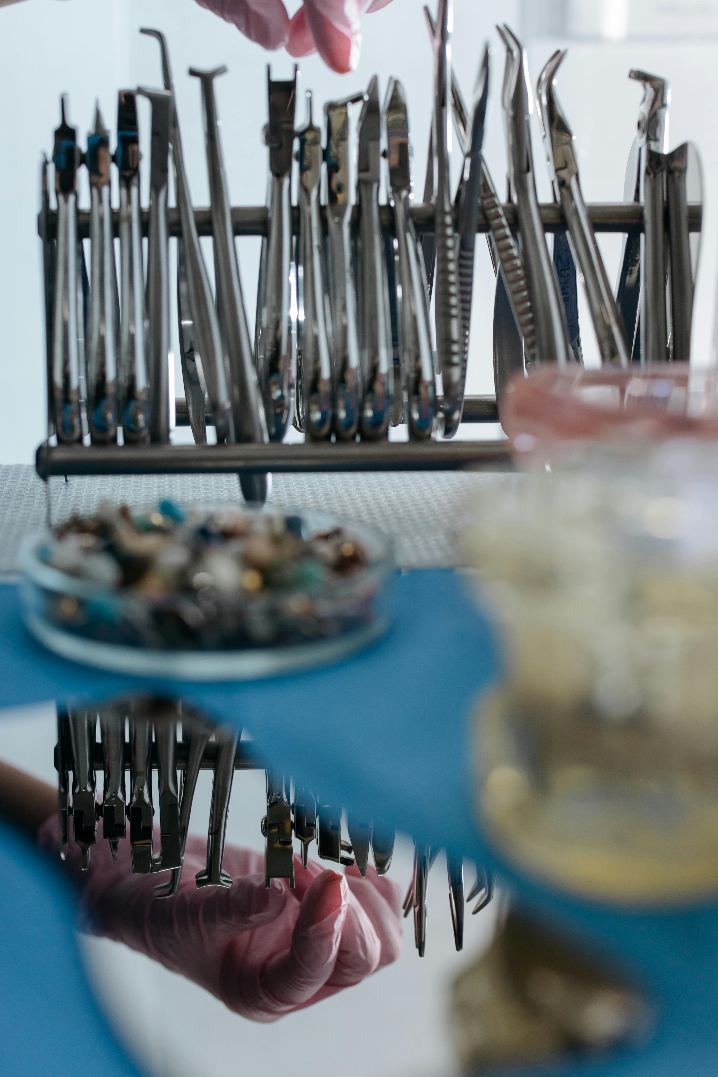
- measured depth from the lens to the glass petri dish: 31 cm
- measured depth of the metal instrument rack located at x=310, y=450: 44 cm
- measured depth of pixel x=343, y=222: 44 cm
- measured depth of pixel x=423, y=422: 45 cm
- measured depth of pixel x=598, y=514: 26 cm
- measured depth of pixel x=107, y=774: 30 cm
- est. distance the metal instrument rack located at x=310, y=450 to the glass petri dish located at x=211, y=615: 14 cm
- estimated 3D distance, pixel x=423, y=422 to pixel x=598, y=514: 20 cm
